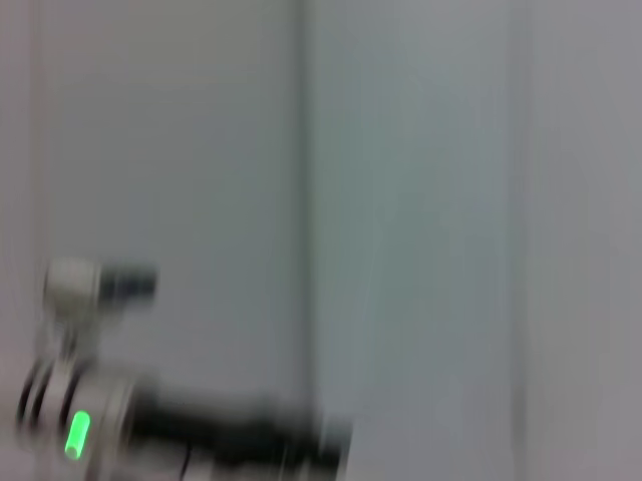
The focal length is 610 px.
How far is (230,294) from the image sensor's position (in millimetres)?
861

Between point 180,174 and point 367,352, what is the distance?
0.346 meters

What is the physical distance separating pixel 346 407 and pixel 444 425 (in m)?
0.133

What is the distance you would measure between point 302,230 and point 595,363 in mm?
431

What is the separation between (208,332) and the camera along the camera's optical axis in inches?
33.26

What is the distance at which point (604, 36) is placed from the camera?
28.70 inches

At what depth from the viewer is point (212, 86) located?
0.842 m

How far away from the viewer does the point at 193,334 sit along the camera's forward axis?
83.4cm

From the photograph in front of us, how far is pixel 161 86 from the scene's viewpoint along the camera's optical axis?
80.8 centimetres

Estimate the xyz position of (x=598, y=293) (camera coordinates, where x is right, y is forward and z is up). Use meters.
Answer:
(0.330, 0.747, -0.062)

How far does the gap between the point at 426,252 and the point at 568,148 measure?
212 millimetres

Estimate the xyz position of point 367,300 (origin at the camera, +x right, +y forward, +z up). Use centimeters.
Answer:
(5.2, 79.7, -7.7)

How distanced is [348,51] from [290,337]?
1.369 feet

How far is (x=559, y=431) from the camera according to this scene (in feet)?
2.494

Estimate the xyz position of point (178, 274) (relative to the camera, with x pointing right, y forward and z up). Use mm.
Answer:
(-202, 823, -43)

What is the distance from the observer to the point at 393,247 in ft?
2.558

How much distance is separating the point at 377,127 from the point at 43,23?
431 mm

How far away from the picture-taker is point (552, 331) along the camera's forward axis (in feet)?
2.499
